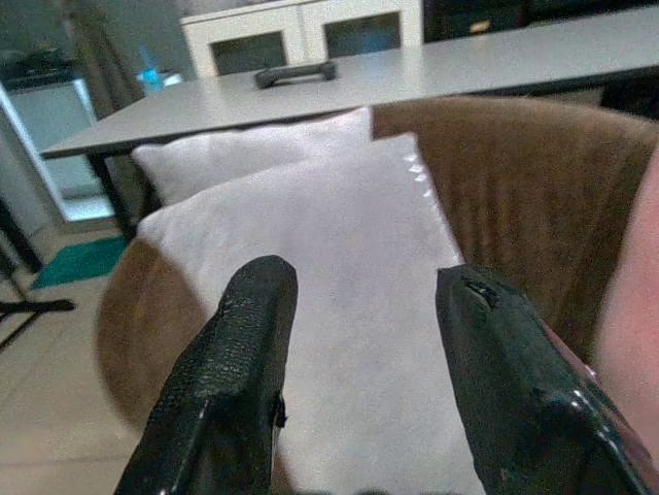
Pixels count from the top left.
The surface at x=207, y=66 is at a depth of 1273 millimeters.
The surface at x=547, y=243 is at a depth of 535 millimeters.
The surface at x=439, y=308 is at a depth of 100 millimeters.
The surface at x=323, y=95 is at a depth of 808 millimeters.
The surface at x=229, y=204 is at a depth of 340 millimeters.
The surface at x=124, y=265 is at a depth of 542 millimeters.
